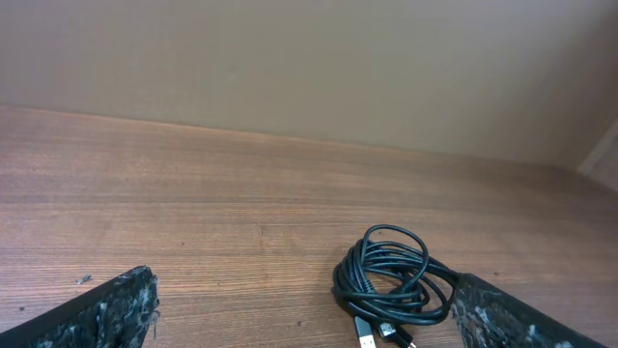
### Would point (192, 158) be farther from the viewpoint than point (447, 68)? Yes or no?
no

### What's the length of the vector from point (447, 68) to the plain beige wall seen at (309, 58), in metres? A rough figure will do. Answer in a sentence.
The estimated distance from the plain beige wall seen at (309, 58) to point (447, 68) is 0.30 m.

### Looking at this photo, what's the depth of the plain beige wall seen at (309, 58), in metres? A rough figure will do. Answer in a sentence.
Measured from the camera, the plain beige wall seen at (309, 58) is 0.58 m away.

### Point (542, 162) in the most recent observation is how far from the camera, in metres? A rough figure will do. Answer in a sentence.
In camera coordinates, point (542, 162) in the most recent observation has a depth of 0.87 m.

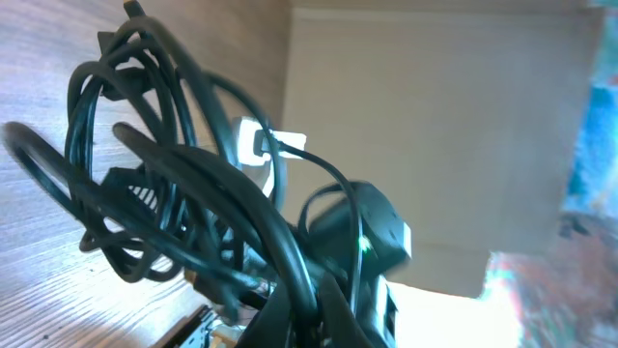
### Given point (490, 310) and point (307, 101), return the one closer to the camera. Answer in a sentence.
Comparing how far point (490, 310) and point (307, 101) are from the camera, the nearer is point (307, 101).

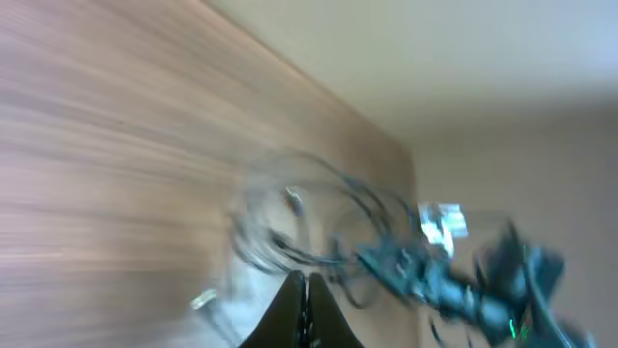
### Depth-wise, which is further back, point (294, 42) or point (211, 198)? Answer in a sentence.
Of point (294, 42) and point (211, 198), the one sitting further away is point (294, 42).

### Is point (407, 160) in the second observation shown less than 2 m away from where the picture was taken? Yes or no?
yes

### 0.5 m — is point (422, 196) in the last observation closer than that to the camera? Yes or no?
no

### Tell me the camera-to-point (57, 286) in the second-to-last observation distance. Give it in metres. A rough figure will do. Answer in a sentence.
Point (57, 286) in the second-to-last observation has a depth from the camera of 0.33 m.

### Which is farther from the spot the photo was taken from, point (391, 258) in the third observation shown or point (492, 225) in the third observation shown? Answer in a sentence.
Of point (391, 258) in the third observation shown and point (492, 225) in the third observation shown, the more remote from the camera is point (492, 225) in the third observation shown.

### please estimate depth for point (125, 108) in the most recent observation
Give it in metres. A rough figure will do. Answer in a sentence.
From where the picture was taken, point (125, 108) in the most recent observation is about 0.36 m away.

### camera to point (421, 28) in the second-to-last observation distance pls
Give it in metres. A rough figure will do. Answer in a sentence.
In camera coordinates, point (421, 28) in the second-to-last observation has a depth of 0.83 m.

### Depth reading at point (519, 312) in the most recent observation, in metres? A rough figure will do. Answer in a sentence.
The camera is separated from point (519, 312) in the most recent observation by 0.35 m.

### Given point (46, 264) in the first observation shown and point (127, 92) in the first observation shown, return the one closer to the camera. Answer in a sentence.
Between point (46, 264) in the first observation shown and point (127, 92) in the first observation shown, the one more in the foreground is point (46, 264) in the first observation shown.

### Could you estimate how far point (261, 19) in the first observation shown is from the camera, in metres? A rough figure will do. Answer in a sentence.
The distance between the lens and point (261, 19) in the first observation shown is 0.53 m.

